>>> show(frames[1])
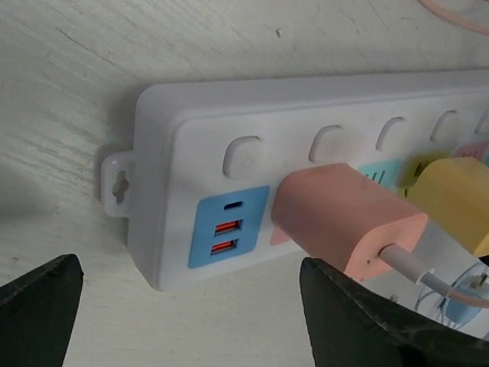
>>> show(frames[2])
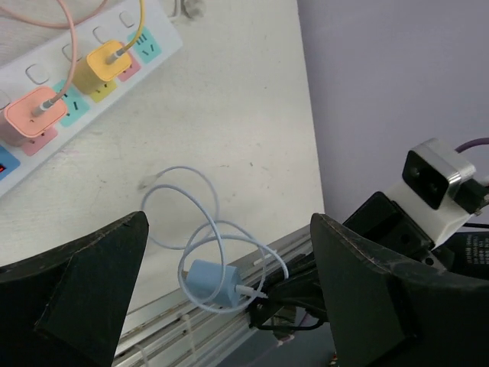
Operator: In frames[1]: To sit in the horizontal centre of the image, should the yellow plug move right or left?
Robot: left
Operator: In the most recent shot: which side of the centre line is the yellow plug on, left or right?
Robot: left
